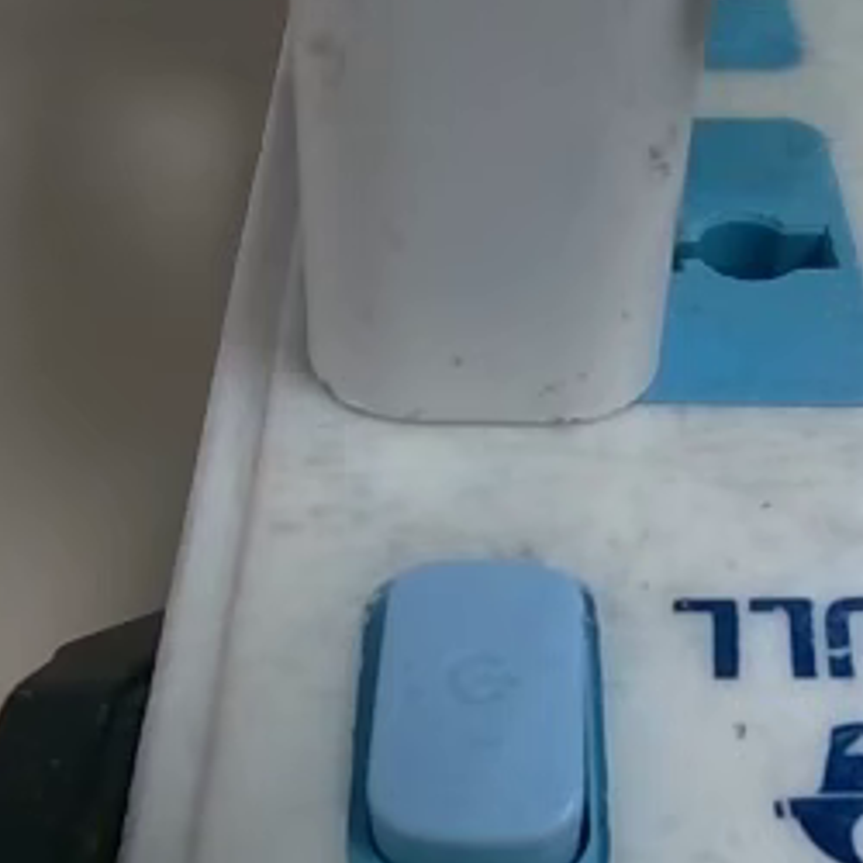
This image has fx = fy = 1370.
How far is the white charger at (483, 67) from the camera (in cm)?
7.6
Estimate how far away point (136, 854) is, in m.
0.068
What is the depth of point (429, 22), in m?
0.070
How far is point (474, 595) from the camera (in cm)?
7.4
